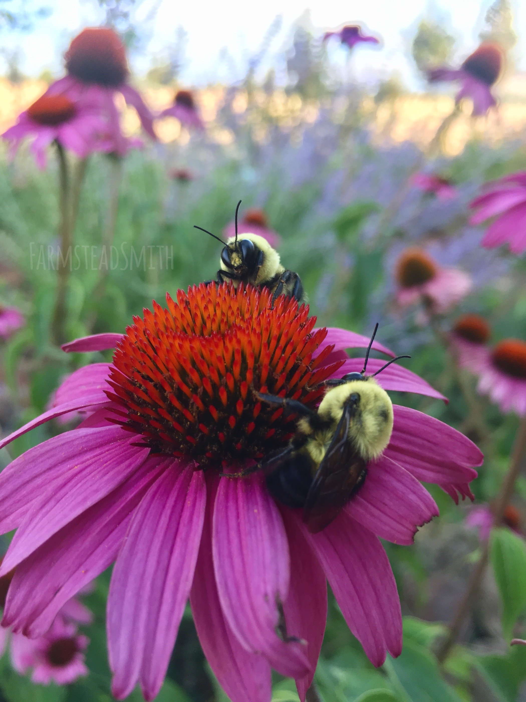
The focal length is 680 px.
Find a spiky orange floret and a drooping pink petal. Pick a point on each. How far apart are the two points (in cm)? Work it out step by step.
Spiky orange floret: pixel (216, 373), depth: about 10.6 cm
Drooping pink petal: pixel (254, 571), depth: about 8.7 cm
Difference across the image: about 2.6 cm
Depth difference = 10.6 - 8.7 = 1.9 cm
Distance = sqrt(difference across the image^2 + depth difference^2) = sqrt(2.6^2 + 1.9^2) = 3.2 cm
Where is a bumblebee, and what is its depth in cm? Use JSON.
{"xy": [330, 446], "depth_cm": 9.3}
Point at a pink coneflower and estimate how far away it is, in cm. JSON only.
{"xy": [101, 80], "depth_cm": 25.9}
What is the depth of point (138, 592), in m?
0.087
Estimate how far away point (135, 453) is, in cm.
10.8
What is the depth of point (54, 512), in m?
0.095
